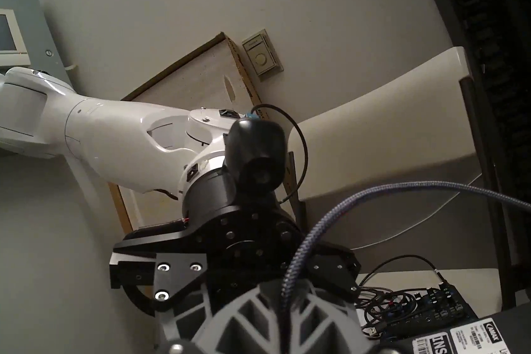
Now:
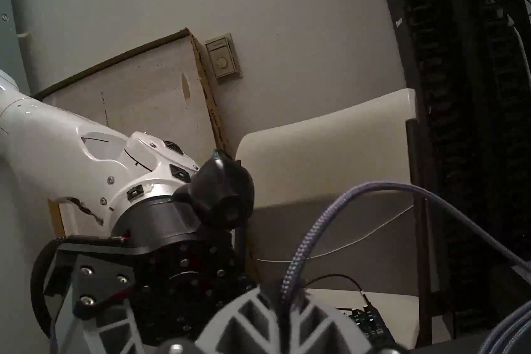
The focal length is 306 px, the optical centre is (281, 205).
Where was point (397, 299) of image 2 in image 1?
[475, 274]
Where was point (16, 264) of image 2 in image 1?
[95, 280]
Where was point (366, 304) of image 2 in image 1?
[442, 282]
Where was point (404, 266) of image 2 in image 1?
[479, 240]
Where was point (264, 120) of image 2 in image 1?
[310, 108]
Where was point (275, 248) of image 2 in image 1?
[338, 237]
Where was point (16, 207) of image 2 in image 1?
[89, 227]
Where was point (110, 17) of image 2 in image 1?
[147, 36]
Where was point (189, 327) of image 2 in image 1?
hidden
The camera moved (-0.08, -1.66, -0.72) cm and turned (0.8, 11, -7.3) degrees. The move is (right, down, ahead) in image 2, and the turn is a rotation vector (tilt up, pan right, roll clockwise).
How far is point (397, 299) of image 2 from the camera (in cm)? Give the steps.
Same point in image 1: (475, 274)
Lens distortion: too large to triangulate
Estimated depth ≈ 62.7 cm
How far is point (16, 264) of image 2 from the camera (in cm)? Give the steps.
Same point in image 1: (95, 280)
Lens distortion: too large to triangulate
Estimated depth ≈ 98.4 cm
